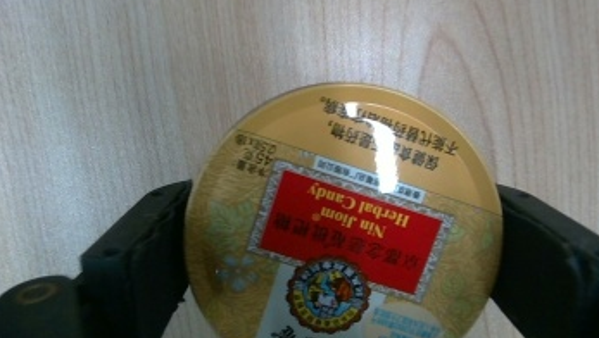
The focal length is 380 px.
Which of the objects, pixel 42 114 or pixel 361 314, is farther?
pixel 42 114

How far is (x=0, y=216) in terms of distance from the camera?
0.335 feet

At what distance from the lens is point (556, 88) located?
10.2cm

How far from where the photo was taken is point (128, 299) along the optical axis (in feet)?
0.205

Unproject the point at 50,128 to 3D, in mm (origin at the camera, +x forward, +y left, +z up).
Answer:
(100, 67, 11)

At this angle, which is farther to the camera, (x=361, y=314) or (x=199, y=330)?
(x=199, y=330)

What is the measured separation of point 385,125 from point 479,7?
0.178 ft

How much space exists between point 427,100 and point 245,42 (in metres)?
0.051

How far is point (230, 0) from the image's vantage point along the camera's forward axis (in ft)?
0.322

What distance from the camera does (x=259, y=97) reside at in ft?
0.331

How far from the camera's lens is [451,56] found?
10.1 cm

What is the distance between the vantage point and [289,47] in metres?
0.100

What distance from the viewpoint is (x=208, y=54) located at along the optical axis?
99 millimetres

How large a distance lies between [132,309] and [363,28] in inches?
3.32

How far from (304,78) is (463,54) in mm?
43

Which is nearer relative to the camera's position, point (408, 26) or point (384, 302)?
point (384, 302)

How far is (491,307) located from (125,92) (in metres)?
0.119

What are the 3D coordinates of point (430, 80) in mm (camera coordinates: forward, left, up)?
(101, -35, 24)

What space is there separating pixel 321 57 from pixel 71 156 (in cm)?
7.2

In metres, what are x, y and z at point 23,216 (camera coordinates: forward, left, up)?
(0.102, 0.076, -0.013)

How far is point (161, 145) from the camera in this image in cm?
10.1
